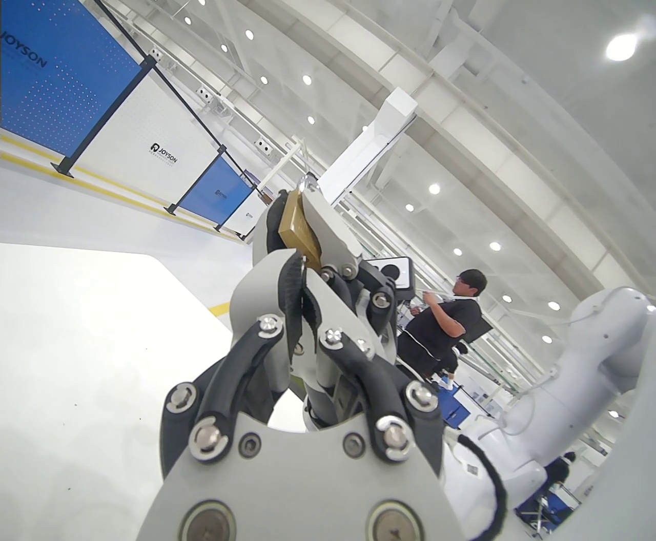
Operator: The spot at (115, 456) is how far from the camera?
Robot: 0.24 m.
Operator: what depth is the spot at (178, 333) at
Robot: 0.48 m.
Operator: how far past the spot at (128, 218) is the spot at (375, 57), depth-wise
Robot: 3.54 m.
